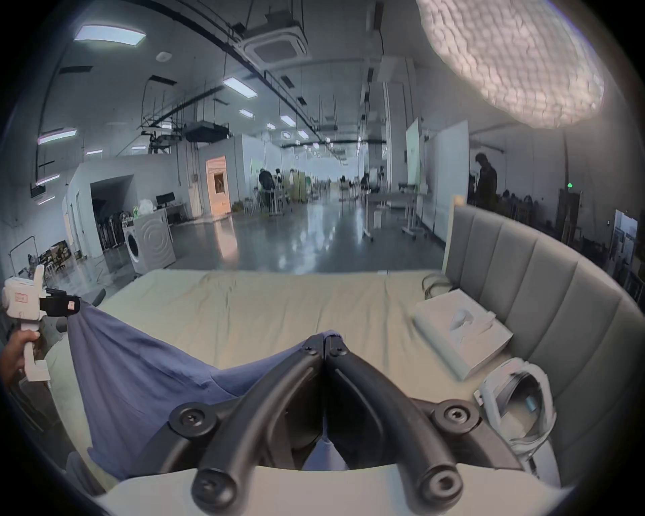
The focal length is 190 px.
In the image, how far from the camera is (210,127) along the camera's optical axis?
480.8 centimetres

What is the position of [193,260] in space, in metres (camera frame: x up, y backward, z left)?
(-0.039, -2.562, 2.010)

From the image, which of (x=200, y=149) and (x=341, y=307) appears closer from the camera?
(x=341, y=307)

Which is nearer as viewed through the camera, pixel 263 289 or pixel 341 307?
pixel 341 307

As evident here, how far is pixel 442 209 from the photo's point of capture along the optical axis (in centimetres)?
268.3

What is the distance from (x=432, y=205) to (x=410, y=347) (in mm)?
3464

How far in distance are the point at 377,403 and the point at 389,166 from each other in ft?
20.20

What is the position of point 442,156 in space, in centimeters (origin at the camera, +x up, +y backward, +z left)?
(166.9, -244.6, -196.2)

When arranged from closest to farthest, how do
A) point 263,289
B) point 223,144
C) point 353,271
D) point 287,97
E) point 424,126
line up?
point 263,289 → point 353,271 → point 424,126 → point 287,97 → point 223,144

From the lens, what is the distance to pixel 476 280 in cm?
58.1

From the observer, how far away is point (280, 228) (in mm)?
3964

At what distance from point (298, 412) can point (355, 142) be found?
7410 mm

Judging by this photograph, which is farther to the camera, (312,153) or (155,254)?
(312,153)

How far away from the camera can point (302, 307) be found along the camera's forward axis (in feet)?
2.32

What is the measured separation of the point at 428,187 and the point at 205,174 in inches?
304.39

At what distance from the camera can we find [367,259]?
7.587 feet

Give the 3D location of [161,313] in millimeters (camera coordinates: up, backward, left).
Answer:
(-246, -637, 724)

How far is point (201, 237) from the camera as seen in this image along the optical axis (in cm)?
389.0

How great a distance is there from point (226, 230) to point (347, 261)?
3.39 metres

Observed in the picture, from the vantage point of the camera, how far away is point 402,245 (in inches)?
106.92

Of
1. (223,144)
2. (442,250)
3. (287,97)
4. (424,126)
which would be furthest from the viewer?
(223,144)

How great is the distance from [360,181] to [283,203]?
283.5cm

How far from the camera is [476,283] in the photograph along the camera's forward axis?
0.58m
